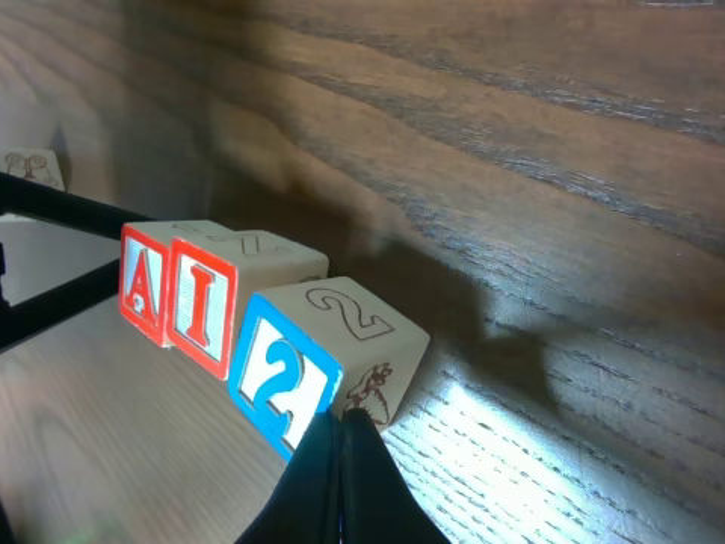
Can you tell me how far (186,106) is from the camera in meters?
0.168

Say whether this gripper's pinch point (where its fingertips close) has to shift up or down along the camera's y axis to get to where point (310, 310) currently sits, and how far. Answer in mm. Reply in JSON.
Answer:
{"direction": "up", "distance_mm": 26}

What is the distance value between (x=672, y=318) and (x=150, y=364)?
190mm

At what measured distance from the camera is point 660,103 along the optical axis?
80 mm

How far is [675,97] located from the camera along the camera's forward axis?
0.259ft

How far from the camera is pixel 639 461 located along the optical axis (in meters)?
0.088

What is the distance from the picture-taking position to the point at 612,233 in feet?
0.285

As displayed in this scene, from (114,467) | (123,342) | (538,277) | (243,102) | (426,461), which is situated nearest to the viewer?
(538,277)

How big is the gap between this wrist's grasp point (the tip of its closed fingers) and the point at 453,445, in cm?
3.2

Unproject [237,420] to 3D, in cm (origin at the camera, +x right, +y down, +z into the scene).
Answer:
(-4.3, 5.1, 16.7)

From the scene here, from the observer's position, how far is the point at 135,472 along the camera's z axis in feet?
0.749

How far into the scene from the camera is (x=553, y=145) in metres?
0.092

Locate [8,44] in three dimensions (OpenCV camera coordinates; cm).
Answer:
(-22.0, -14.1, 28.8)

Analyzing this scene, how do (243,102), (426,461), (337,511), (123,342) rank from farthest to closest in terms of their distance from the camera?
(123,342) → (243,102) → (426,461) → (337,511)

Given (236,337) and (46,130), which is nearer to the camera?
(236,337)

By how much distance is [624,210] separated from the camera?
0.280 feet

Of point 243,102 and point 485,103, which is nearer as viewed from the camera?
point 485,103

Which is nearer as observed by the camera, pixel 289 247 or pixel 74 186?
pixel 289 247

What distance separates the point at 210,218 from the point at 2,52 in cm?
25.5

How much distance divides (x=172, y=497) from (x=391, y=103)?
0.186m

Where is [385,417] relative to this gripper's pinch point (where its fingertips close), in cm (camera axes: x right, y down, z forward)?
(1.1, -0.1, 1.7)

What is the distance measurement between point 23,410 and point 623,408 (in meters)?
0.404

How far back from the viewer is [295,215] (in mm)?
137

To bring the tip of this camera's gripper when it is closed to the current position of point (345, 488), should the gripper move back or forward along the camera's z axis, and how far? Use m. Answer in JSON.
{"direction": "back", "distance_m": 0.028}

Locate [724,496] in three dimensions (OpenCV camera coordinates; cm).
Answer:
(5.7, 3.6, 8.1)

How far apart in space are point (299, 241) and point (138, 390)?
130 millimetres

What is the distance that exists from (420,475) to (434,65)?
9.4cm
